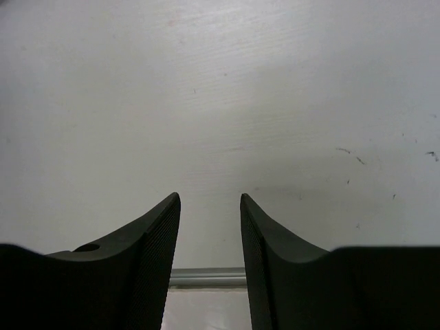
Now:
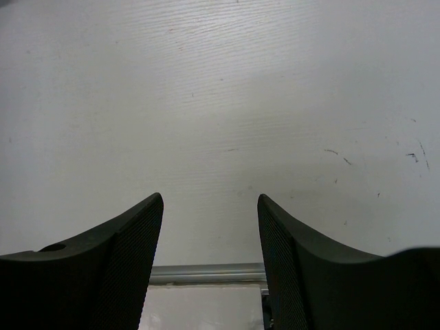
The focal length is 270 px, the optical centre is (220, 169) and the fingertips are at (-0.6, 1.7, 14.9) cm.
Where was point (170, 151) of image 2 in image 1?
[173, 151]
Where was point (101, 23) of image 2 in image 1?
[97, 15]
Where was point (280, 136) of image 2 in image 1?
[289, 134]
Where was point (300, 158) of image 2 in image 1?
[310, 157]
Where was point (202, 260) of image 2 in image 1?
[207, 263]
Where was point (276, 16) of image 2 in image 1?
[283, 4]
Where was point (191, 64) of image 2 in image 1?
[193, 59]
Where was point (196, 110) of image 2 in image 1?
[199, 107]
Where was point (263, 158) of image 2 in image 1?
[270, 157]
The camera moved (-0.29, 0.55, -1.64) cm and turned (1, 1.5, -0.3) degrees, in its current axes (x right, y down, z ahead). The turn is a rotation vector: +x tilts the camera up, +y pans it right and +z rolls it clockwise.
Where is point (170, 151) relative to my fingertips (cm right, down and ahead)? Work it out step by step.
In image 1: (173, 151)
Lens distortion: small
Corrected for the turn = (173, 151) rotated by (-1, -1.5, 0.3) degrees = (166, 155)
Shift in x = 166 - 170 = -4 px, too small to triangulate
Depth by eye: about 33.0 cm
Right of the camera = (x - centre x) * depth / focal length = (170 - 220) * 33.0 / 270 = -6.1 cm
Down from the camera = (y - centre y) * depth / focal length = (151 - 169) * 33.0 / 270 = -2.2 cm
From the fingertips = (right, down, depth) - fingertips = (-6.1, -2.2, 33.0) - (-0.6, 1.7, 14.9) = (-5.5, -3.9, 18.1) cm
Is that point where the fingertips would close? no
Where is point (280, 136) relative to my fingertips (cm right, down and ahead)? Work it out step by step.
In image 1: (289, 134)
Lens distortion: small
Corrected for the turn = (289, 134) rotated by (-1, -1.5, 0.3) degrees = (282, 139)
Shift in y = 139 - 136 = 3 px, too small to triangulate
Depth by eye: about 30.6 cm
Right of the camera = (x - centre x) * depth / focal length = (280 - 220) * 30.6 / 270 = 6.8 cm
Down from the camera = (y - centre y) * depth / focal length = (136 - 169) * 30.6 / 270 = -3.7 cm
From the fingertips = (right, down, depth) - fingertips = (6.8, -3.7, 30.6) - (-0.6, 1.7, 14.9) = (7.4, -5.4, 15.7) cm
Is that point where the fingertips would close? no
